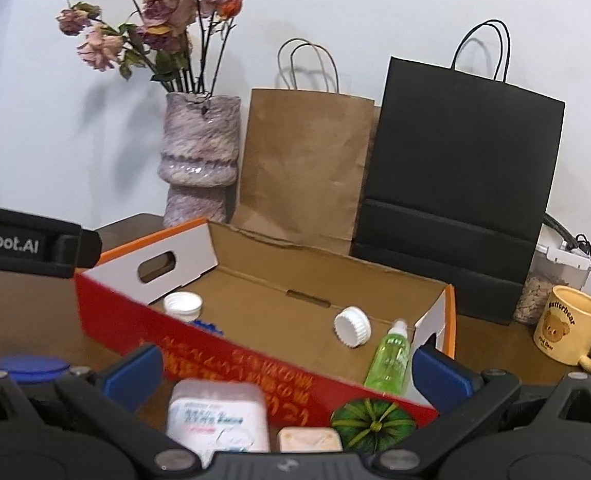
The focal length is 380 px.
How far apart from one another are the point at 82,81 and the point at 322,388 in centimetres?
85.8

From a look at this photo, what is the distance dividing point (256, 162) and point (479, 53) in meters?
0.41

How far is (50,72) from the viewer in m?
0.76

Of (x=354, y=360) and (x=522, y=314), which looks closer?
(x=354, y=360)

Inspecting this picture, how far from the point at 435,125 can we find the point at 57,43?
2.929ft

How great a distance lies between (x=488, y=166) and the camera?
17.69 inches

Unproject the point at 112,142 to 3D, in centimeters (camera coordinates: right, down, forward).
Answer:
(-39.7, -21.7, 75.0)

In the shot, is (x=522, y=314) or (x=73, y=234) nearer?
(x=73, y=234)

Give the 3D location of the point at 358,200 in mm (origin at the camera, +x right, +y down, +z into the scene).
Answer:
(95, -59, 570)

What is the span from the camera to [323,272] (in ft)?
1.52

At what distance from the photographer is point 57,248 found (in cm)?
10.6

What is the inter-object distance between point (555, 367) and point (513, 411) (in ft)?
1.42

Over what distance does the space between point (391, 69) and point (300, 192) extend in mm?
228

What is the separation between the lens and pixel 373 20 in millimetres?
539

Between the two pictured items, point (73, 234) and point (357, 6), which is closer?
point (73, 234)

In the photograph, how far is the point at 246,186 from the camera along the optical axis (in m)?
0.63

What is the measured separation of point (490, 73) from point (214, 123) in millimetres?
442

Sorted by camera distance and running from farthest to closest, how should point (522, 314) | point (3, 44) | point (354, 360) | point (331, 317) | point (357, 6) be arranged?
1. point (3, 44)
2. point (357, 6)
3. point (522, 314)
4. point (331, 317)
5. point (354, 360)

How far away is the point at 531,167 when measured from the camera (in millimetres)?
428

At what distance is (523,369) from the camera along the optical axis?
0.38 m

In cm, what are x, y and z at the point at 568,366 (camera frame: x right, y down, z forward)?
(36.0, 16.0, 38.7)

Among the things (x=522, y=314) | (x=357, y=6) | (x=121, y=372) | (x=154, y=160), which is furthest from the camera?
(x=154, y=160)

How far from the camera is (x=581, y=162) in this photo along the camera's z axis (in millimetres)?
493
